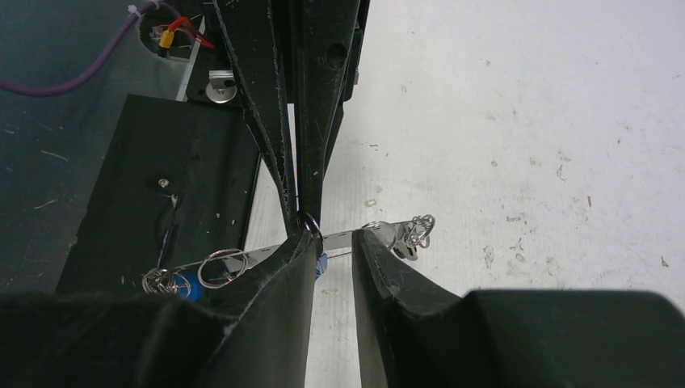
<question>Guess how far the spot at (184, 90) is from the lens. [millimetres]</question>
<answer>It's roughly 353 millimetres from the lens.</answer>
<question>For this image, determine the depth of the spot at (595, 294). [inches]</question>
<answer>1.4 inches or so.</answer>
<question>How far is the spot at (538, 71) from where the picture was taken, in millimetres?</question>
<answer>Estimated at 430 millimetres.</answer>
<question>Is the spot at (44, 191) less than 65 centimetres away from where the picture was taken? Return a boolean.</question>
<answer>true</answer>
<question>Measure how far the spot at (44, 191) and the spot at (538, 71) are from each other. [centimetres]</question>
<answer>It comes to 53.9 centimetres.</answer>
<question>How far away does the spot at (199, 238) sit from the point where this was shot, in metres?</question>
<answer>Estimated at 0.303 metres.</answer>
